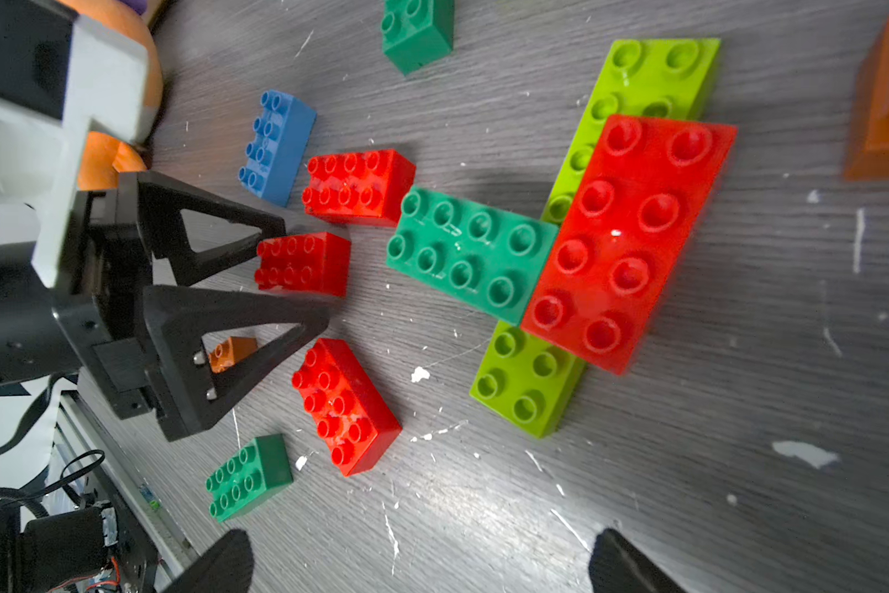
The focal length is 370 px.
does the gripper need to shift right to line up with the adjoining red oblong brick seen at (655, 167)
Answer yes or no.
yes
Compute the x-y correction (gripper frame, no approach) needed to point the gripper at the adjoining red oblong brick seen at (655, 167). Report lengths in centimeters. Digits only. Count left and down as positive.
[-6.0, -8.1]
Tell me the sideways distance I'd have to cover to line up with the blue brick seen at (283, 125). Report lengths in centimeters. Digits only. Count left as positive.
+9.7
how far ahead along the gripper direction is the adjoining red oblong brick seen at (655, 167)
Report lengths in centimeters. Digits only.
4.6
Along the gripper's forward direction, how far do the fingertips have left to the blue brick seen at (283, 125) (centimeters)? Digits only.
21.1
